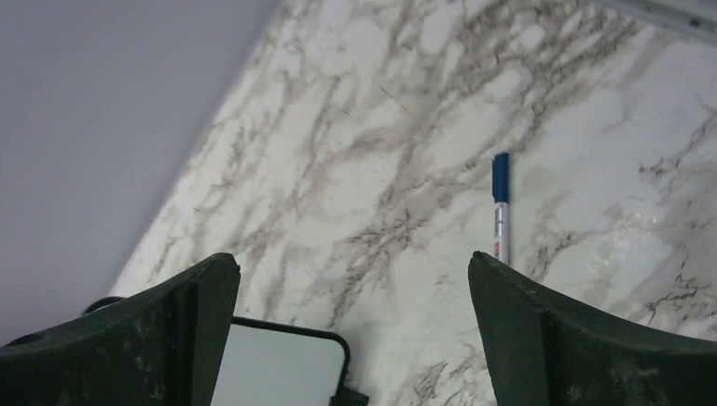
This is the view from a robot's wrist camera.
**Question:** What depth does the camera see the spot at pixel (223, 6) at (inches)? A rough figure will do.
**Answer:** 22 inches

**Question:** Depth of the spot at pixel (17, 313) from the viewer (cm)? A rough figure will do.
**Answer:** 67 centimetres

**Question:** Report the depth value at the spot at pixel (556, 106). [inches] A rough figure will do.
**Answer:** 12 inches

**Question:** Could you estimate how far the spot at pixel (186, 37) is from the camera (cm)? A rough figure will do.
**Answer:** 56 centimetres

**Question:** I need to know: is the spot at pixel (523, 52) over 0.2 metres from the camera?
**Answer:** yes

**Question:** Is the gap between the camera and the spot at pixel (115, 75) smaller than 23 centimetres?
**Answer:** no

